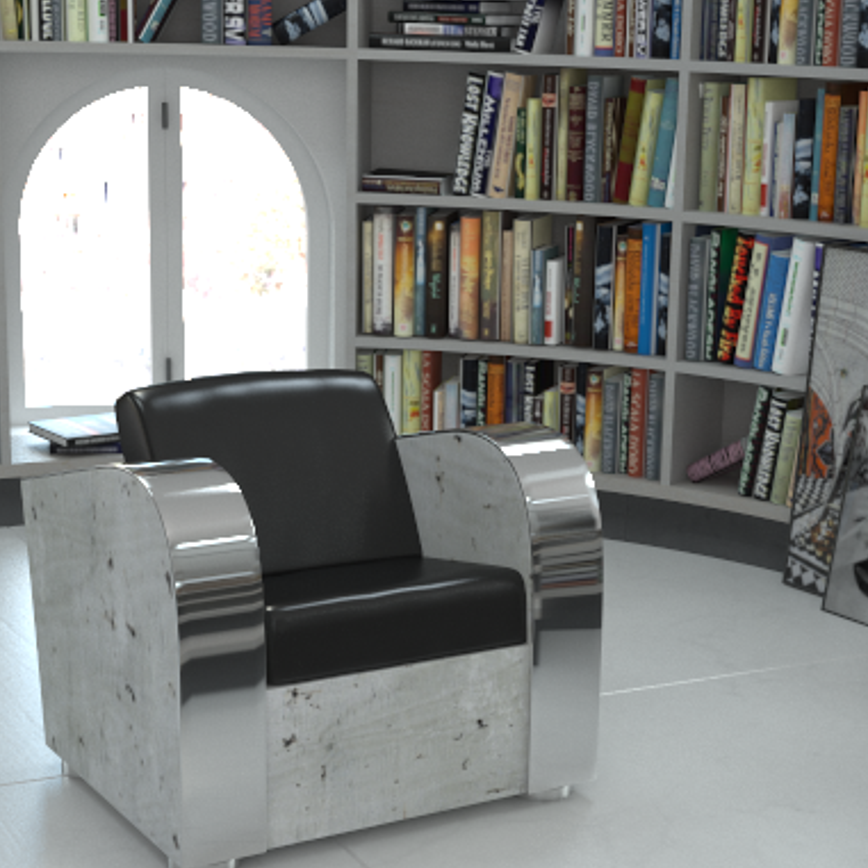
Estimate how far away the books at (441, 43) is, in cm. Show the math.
Edge pixels: (370, 42), (511, 42)
Physical span ~ 38.4 cm
Span in the image = 511 - 370 = 141 px
Focal length ~ 2020 px
Distance = focal length * physical span / span in the image = 2020 * 38.4 / 141 = 550.1 cm
